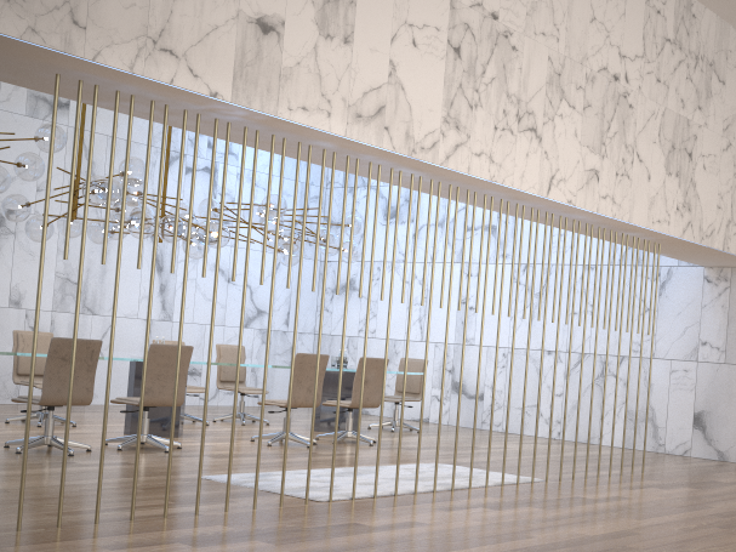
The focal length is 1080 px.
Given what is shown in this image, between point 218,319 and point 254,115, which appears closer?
point 254,115

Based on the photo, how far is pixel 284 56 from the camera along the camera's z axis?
682 centimetres

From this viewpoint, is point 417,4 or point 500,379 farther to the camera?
point 500,379

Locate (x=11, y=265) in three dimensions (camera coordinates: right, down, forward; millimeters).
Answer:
(-4593, -130, 14296)

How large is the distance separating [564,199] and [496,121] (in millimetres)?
1185

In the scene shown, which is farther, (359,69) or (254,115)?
(359,69)

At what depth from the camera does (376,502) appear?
7711 mm

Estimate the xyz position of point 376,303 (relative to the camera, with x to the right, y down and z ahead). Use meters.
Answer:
(0.14, 0.46, 17.59)

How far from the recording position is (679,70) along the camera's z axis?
35.9ft

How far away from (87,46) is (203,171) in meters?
10.9

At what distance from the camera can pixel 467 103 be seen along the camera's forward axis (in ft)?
27.1

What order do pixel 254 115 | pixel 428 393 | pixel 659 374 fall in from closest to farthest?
pixel 254 115, pixel 659 374, pixel 428 393

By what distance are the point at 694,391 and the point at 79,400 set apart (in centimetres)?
803

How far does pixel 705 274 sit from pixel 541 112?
5809mm

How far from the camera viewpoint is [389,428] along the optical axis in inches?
583

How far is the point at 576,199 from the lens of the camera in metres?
9.49

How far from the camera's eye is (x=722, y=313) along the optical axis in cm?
1362

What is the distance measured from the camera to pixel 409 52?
772 cm

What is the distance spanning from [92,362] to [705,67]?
6955 millimetres

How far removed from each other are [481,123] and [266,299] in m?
9.68

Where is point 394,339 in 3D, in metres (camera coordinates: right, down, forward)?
(0.43, 1.01, 17.25)

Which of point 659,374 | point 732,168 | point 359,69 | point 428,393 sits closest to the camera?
point 359,69

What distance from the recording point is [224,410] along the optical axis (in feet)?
52.5
